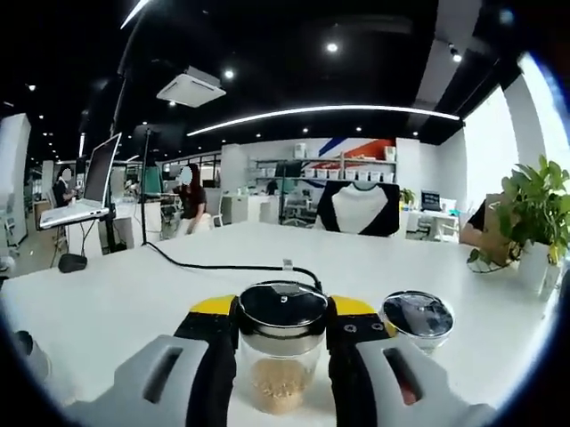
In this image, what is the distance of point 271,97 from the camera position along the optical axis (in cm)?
333.2

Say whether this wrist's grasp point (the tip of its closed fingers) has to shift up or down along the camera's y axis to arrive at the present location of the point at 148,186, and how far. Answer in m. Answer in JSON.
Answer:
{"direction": "up", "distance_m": 0.297}

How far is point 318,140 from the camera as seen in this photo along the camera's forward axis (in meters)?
4.965

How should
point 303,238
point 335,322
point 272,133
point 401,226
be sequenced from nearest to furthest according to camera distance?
point 335,322, point 303,238, point 401,226, point 272,133

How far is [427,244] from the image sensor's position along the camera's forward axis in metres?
0.629

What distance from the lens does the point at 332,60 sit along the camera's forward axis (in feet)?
6.586

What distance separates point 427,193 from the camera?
7.352 ft

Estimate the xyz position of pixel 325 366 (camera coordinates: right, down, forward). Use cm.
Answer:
(4.7, 16.7, 15.1)

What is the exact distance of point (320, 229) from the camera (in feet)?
3.283

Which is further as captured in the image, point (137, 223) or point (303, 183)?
point (303, 183)

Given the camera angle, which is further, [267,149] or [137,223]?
[267,149]

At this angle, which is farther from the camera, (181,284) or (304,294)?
(181,284)

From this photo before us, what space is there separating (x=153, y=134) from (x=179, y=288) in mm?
1726

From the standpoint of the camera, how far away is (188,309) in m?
0.238

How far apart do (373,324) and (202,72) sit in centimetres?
317.0

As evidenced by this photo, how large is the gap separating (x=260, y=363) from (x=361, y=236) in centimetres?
77.1

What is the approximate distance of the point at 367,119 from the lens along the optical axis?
3.977 metres

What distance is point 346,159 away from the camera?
446.2cm

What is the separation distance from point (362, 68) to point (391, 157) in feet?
8.285

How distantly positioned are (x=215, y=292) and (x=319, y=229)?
773mm

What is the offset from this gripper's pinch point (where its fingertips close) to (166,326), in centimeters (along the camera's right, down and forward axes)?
(-16.9, 10.0, 5.8)

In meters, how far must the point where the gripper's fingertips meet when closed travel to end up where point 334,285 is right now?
0.256

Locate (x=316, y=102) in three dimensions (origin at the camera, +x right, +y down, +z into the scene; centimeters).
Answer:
(72.2, -236.4, 347.7)

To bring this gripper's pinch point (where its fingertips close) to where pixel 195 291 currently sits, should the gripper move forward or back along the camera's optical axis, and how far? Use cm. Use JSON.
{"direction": "forward", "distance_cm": 16.7}

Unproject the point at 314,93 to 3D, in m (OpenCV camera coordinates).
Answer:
(0.627, -2.340, 3.110)

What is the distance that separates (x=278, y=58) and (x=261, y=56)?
0.820ft

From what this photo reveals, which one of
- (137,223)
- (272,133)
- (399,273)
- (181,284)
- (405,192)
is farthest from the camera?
(272,133)
